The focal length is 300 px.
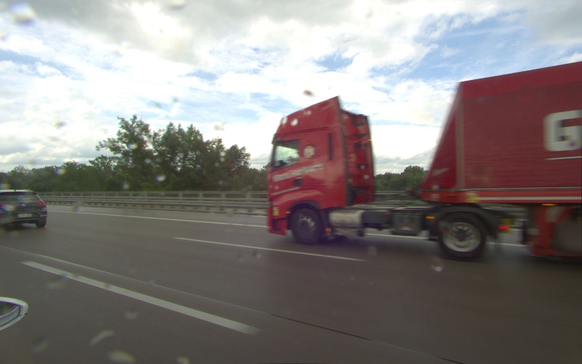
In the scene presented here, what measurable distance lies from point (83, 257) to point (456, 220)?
8144mm

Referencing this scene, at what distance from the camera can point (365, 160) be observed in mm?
7335

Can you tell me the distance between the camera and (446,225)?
6.52 m

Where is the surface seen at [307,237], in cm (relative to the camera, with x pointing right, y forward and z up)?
(51, 947, -154)

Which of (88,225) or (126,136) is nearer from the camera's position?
(88,225)

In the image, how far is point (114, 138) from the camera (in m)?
45.9

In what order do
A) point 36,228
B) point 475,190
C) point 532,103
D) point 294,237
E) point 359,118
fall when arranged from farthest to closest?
point 36,228 → point 294,237 → point 359,118 → point 475,190 → point 532,103

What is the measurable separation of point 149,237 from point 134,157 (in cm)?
4187

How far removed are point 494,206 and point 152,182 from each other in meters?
49.0

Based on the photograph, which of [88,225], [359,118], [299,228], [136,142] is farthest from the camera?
[136,142]

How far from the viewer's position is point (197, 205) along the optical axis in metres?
22.5

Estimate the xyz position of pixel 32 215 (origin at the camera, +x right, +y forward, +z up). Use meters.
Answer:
(-9.44, 10.86, -0.99)

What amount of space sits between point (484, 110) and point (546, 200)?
2034 millimetres

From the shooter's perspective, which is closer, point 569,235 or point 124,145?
point 569,235

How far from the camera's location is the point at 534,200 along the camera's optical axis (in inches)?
223

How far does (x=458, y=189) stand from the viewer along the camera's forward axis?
691 cm

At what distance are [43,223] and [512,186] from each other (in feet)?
48.2

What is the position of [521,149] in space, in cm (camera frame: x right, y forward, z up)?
(446, 578, 71)

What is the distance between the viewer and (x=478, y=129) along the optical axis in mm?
6328

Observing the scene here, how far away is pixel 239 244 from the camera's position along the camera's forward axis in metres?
8.29

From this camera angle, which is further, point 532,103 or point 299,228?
point 299,228

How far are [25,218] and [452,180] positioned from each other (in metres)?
13.9

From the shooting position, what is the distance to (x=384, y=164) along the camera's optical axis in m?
9.54
